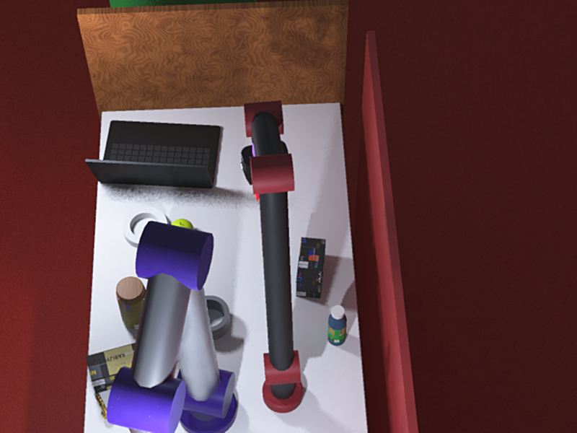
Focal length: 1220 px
Q: What is the depth value of the bottle at (337, 326) in metres? No need to be exact.
A: 2.9
Q: How far from the camera would you say the laptop at (160, 150) is in metres? No need to be exact.
A: 3.3
Q: Find the distance between the box at (310, 268) and the camera. Answer in metres. No need to be exact.
A: 3.0
Q: Which of these is closer to the viewer: the spot at (106, 175) or the spot at (119, 392)?
A: spot at (119, 392)
Q: distance from the box at (310, 268) to the spot at (283, 210) in metres? No need to be exact.
A: 0.6
Q: Please report the distance between the lens and the spot at (402, 184). Answer in metres. No need to be exact.
A: 4.1
Q: I want to know how far the jar at (130, 300) is from the camera. Answer in metres. No need to be exact.
A: 2.9
Q: What's the depth of the spot at (95, 376) in this frame in metres? No need to be exact.
A: 2.8
